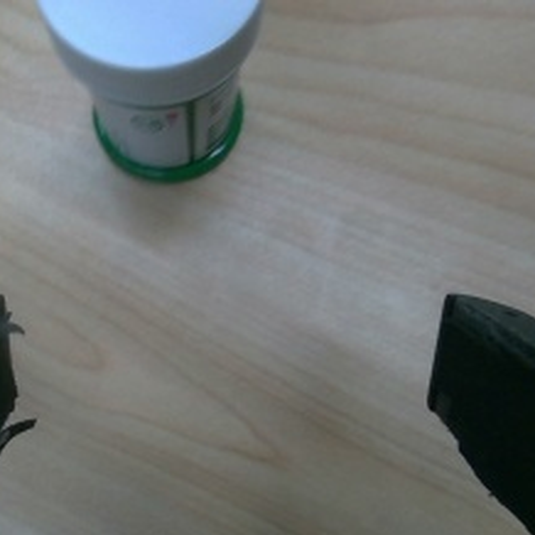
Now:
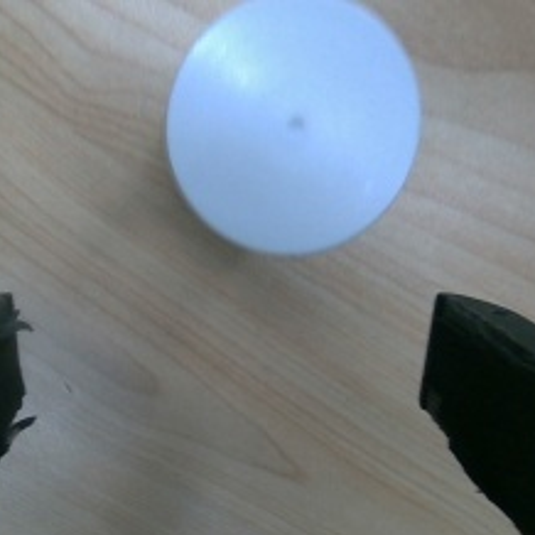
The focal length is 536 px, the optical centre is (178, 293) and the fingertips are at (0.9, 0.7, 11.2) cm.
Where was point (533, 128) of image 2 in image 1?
[446, 62]
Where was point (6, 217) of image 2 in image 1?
out of view
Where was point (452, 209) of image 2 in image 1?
[391, 144]
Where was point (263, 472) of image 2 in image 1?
[237, 457]
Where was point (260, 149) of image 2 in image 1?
out of view
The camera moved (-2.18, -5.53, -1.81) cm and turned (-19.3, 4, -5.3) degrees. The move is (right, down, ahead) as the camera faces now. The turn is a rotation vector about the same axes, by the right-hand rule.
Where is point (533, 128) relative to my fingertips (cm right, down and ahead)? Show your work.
Match in image 1: (446, 62)
Lens distortion: small
With the camera's turn undone = (446, 62) rotated by (19.3, -4, 5.3) degrees = (488, -151)
Disparity in y = -151 - 128 = -279 px
Pixels from centre = -151 - 293 = -444 px
Depth = (focal length · move down - pixels from centre · move ahead) / disparity = (536 · (-5.53) - (-444) · (-1.81)) / (-279) = (-2964.08 - 803.64) / (-279) = -3767.72 / (-279) = 13.5 cm
Right of the camera ≈ 9.1 cm
Down from the camera ≈ -4.2 cm
From the fingertips = (right, down, depth) - fingertips = (9.1, -4.2, 13.5) - (0.9, 0.7, 11.2) = (8.2, -4.9, 2.3) cm
If I closed now, would that point be between the fingertips? no
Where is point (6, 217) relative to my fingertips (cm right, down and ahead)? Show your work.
Match in image 1: out of view, so can't triangulate
Estimated depth ≈ 13.7 cm
Right of the camera = (x - centre x) · depth / focal length = (6 - 178) · 13.7 / 536 = -4.4 cm
Down from the camera = (y - centre y) · depth / focal length = (217 - 293) · 13.7 / 536 = -1.9 cm
From the fingertips = (right, down, depth) - fingertips = (-4.4, -1.9, 13.7) - (0.9, 0.7, 11.2) = (-5.3, -2.6, 2.5) cm
If I closed now, would that point be between the fingertips? no
